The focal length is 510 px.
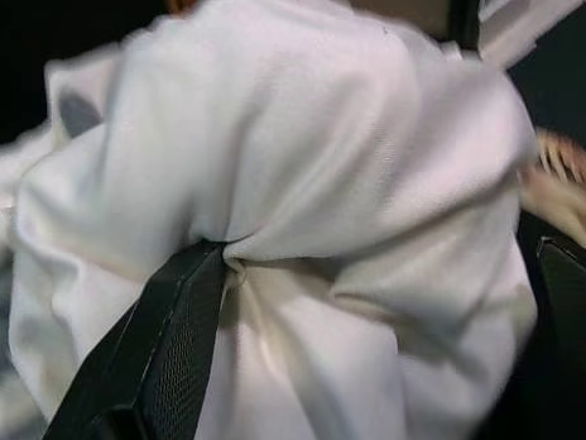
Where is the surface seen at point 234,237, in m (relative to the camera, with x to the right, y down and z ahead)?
(-0.012, 0.003, 0.104)

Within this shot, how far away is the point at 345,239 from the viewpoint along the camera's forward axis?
4.00 inches

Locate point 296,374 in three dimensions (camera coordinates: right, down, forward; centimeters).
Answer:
(0.1, 3.2, 10.7)

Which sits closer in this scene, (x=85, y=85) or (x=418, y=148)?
(x=418, y=148)

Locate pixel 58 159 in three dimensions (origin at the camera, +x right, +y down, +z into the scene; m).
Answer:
(-0.053, -0.014, 0.118)

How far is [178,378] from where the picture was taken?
84 mm

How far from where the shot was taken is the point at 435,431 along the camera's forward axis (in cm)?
12.3

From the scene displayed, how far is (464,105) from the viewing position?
10.4 centimetres

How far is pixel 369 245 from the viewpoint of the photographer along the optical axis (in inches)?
4.13

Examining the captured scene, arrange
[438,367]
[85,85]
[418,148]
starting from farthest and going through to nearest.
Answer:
[85,85] → [438,367] → [418,148]

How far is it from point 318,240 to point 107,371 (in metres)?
0.044

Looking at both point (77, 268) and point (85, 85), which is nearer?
point (77, 268)

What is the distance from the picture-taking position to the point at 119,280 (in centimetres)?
10.4

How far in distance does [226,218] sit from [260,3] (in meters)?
0.050

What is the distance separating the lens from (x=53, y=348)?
0.358 feet

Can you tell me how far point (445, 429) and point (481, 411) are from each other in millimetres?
11

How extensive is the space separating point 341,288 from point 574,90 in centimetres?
101.5

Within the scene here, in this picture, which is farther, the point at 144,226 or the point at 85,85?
the point at 85,85

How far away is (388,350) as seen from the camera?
0.105m

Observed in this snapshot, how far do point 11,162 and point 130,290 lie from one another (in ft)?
0.255

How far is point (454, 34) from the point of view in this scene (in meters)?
0.982

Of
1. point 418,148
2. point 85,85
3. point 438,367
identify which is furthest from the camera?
point 85,85
